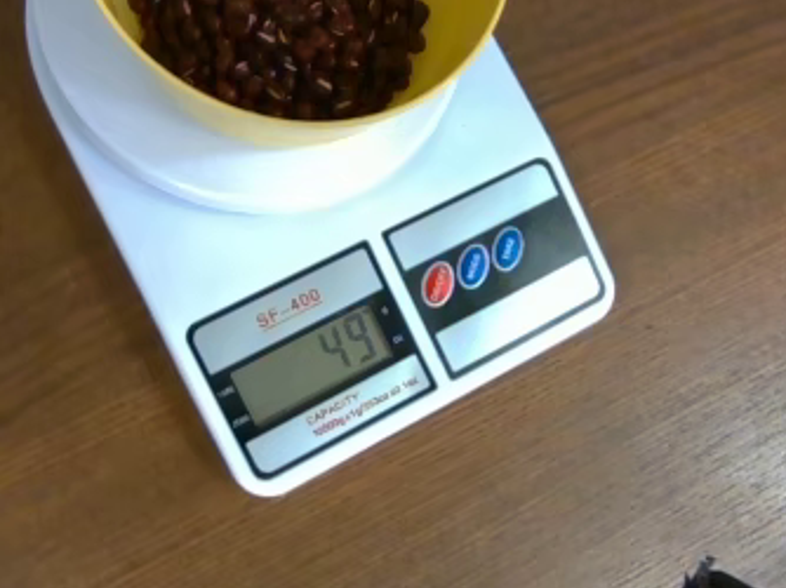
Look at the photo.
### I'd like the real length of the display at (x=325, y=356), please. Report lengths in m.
Around 0.051 m.

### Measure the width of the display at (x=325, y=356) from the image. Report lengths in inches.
Around 0.8 in.

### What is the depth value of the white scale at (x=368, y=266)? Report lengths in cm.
Around 25.7 cm.

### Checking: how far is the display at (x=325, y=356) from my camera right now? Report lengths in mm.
Around 253 mm.

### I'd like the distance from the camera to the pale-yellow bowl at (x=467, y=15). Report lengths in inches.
Around 8.8 in.

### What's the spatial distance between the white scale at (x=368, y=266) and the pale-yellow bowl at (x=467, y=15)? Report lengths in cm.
Around 8.3 cm.

